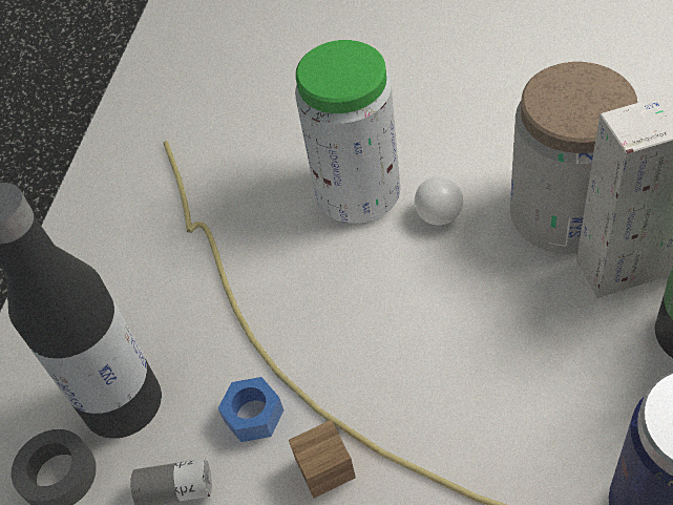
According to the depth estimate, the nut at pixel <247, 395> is 673 mm from the camera.
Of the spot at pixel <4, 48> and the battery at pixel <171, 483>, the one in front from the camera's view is the battery at pixel <171, 483>.
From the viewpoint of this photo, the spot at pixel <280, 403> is 663 mm away.
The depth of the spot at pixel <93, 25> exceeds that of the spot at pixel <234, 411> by 1290 mm.
